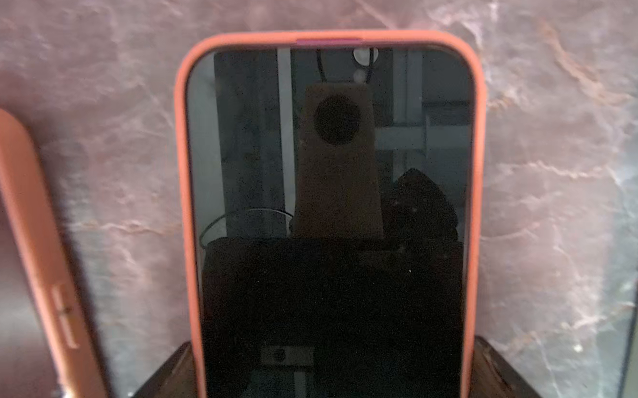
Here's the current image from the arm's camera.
> What's the range from the camera to the point at (x=576, y=185) (cm)? Reply in plain English.
Relative to the camera, the point at (x=576, y=185) sits at a depth of 9.0 centimeters.
> What's the range from the camera to the point at (x=363, y=73) (cm)? Reply in plain English.
Relative to the camera, the point at (x=363, y=73) sits at a depth of 8.0 centimeters.
> What's the range from the camera to the point at (x=509, y=377) (cm)? Reply in plain English.
Relative to the camera, the point at (x=509, y=377) sits at a depth of 7.7 centimeters.
> What's the range from the camera to the point at (x=419, y=110) (cm)? Reply in plain English.
Relative to the camera, the point at (x=419, y=110) sits at a depth of 8.1 centimeters.
> What's the range from the camera to the point at (x=619, y=118) (cm)? Reply in plain English.
Relative to the camera, the point at (x=619, y=118) sits at a depth of 8.6 centimeters.
